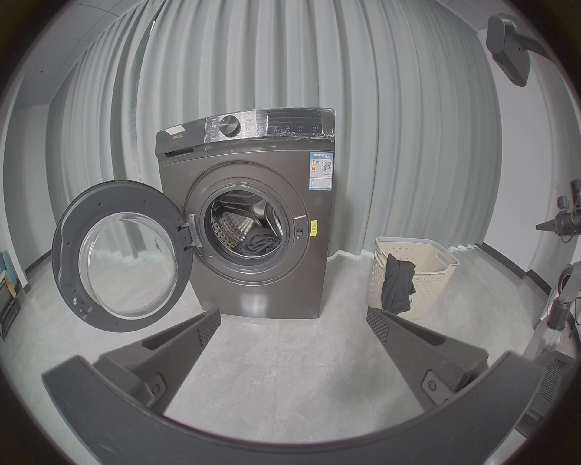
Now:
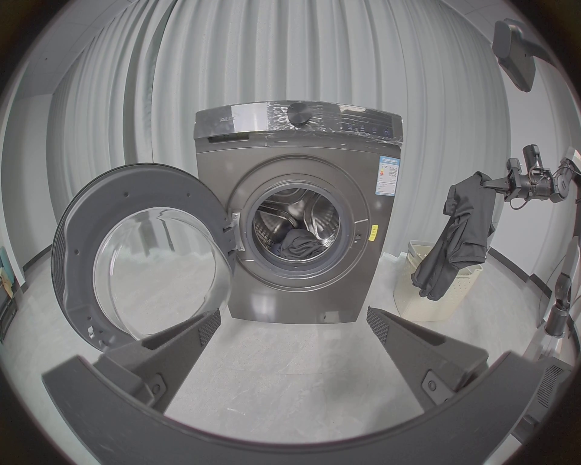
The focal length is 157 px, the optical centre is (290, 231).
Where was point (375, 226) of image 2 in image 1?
[314, 222]
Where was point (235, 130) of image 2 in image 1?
[183, 145]
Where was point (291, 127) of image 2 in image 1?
[224, 138]
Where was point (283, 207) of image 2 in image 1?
[247, 208]
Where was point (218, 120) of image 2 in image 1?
[171, 138]
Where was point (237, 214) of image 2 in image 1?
[192, 215]
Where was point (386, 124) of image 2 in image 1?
[314, 120]
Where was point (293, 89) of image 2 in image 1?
[261, 95]
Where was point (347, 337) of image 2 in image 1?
[308, 333]
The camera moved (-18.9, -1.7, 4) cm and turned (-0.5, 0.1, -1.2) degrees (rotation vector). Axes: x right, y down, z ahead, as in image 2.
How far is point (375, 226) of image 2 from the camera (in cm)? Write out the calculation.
In image 1: (314, 222)
Lens distortion: too large to triangulate
Depth by eye: about 46.0 cm
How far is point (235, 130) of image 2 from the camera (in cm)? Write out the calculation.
In image 1: (183, 145)
Lens distortion: too large to triangulate
Depth by eye: about 35.4 cm
